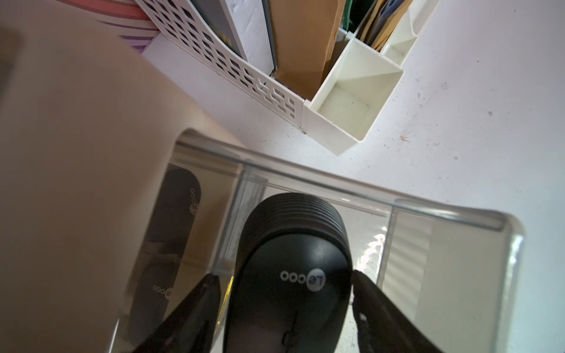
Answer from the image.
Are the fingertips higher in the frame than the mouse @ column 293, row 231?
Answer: No.
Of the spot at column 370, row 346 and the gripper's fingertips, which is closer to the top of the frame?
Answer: The gripper's fingertips are nearer the top of the frame than the spot at column 370, row 346.
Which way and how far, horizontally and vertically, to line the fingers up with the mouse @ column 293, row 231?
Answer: Move 0.5 cm to the right and 2.7 cm up.
